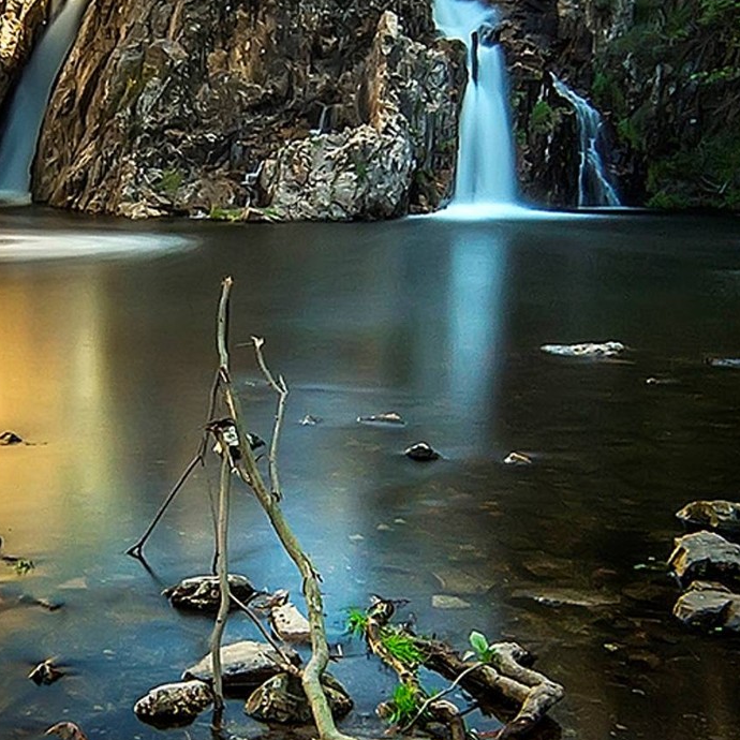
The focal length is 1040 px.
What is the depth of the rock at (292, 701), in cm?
293.2
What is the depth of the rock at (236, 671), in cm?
310.5
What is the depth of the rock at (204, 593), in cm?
366.6
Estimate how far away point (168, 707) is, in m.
2.896
